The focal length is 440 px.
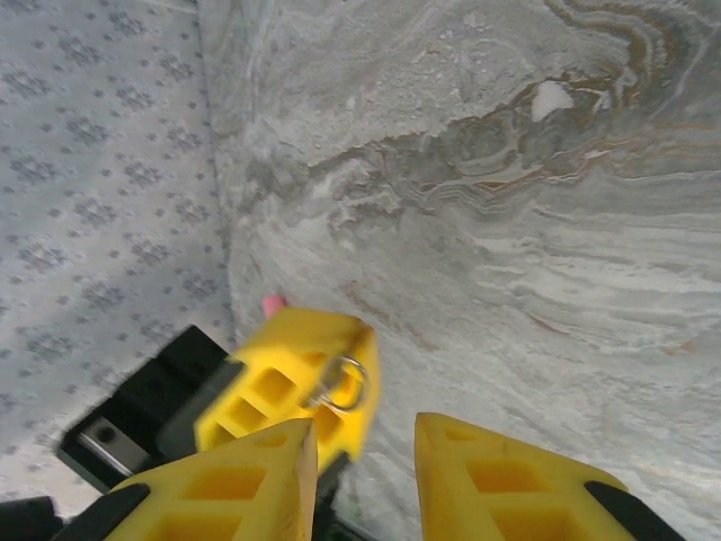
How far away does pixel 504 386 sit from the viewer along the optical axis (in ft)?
0.831

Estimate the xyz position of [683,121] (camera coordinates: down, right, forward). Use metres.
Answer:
(-0.059, 0.126, 0.171)

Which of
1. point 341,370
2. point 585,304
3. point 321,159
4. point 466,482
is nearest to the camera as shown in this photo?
point 466,482

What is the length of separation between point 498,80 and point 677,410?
18.1 centimetres

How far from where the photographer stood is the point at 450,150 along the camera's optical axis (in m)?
0.273

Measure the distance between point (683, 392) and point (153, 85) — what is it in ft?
2.451

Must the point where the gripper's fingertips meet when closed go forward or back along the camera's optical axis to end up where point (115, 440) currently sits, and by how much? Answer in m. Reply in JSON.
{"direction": "forward", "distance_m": 0.062}

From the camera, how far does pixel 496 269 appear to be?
25.2 cm

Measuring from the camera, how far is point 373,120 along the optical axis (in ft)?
1.094

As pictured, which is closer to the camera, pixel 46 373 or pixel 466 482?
pixel 466 482

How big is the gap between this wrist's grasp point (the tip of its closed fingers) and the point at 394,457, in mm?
277

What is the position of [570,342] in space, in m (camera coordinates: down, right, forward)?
(0.035, 0.104, 0.218)

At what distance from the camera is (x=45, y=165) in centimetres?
57.9

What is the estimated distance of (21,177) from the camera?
1.849ft

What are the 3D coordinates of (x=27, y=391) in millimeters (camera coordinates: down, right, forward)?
(149, -414, 539)

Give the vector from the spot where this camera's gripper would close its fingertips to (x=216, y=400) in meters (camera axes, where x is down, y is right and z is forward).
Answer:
(0.004, -0.046, 0.041)

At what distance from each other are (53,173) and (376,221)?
0.499m

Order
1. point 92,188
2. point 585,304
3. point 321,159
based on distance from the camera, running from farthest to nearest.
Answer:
1. point 92,188
2. point 321,159
3. point 585,304

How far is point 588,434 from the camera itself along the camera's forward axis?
21.4 centimetres

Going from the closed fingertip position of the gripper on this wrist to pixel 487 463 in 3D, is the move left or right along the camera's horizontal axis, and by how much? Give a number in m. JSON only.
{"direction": "right", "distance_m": 0.019}

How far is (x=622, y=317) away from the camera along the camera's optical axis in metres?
0.196

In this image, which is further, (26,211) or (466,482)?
(26,211)

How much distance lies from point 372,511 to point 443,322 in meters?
0.202

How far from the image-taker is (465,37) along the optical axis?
0.835ft

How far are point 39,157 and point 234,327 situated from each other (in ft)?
1.147

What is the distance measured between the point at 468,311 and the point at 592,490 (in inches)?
8.40

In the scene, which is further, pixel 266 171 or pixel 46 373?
pixel 46 373
